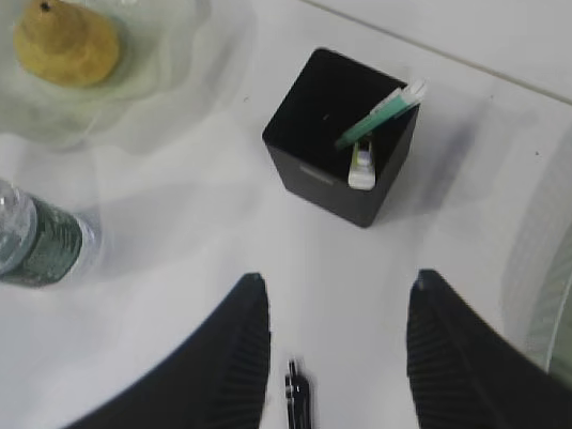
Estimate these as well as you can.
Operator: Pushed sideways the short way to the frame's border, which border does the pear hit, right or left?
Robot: left
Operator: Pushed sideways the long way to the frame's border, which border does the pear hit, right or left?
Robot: right
